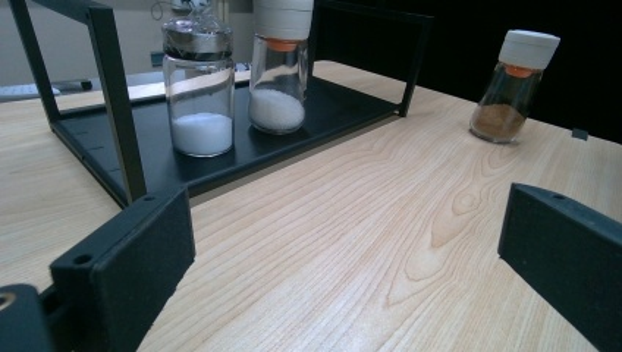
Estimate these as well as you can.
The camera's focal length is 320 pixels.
Query: At which pixel can you see a white-capped jar, and how far away, in metres? Don't guess: give "None" if it isn't shown.
Result: [279, 69], 0.321 metres
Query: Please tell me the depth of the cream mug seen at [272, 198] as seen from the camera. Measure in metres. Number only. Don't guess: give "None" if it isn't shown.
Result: None
